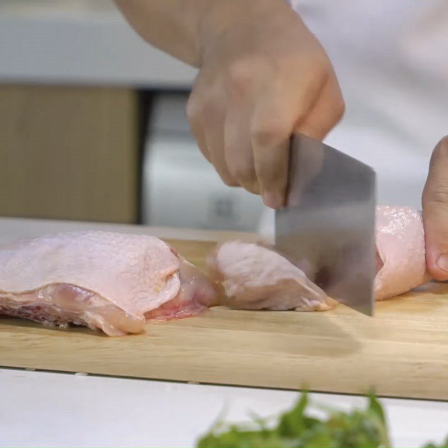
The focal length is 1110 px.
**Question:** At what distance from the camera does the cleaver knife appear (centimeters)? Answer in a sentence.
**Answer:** The z-distance from the camera to the cleaver knife is 67 centimetres.

